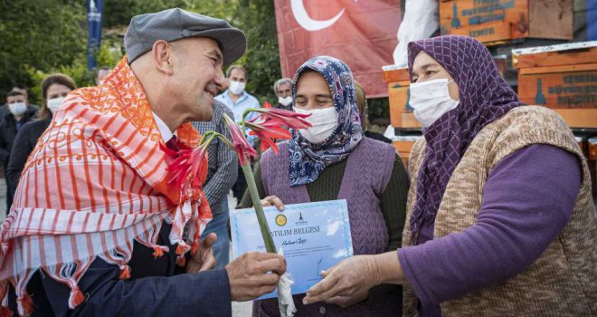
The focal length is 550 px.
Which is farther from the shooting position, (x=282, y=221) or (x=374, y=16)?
(x=374, y=16)

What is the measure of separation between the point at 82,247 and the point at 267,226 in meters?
0.56

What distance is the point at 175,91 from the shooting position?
1.91m

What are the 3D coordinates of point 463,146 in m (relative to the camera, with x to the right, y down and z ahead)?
(0.66, -0.05, 2.20)

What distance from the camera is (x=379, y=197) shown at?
246 cm

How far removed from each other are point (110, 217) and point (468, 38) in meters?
1.62

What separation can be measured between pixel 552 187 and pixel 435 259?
46 cm

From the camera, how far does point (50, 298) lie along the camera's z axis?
161cm

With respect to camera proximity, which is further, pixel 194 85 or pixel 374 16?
pixel 374 16

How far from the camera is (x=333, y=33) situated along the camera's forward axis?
8.83 metres

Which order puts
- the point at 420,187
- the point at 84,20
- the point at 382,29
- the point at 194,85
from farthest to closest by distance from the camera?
the point at 84,20 → the point at 382,29 → the point at 420,187 → the point at 194,85

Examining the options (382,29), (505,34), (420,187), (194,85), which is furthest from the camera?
(382,29)

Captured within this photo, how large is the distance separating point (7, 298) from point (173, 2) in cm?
2830

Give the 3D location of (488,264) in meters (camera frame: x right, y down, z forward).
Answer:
(0.65, 0.36, 1.87)

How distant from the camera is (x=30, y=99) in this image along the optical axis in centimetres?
2070

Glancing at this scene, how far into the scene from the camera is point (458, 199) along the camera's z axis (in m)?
2.05

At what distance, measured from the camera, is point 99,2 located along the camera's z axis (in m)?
15.0

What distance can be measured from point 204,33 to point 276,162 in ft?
2.82

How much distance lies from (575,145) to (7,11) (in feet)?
73.3

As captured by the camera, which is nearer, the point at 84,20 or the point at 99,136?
the point at 99,136

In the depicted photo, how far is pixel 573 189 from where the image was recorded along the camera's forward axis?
6.16 feet

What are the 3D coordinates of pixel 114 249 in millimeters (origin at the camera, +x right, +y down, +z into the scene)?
(-564, 278, 1679)

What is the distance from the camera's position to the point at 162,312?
1659 mm
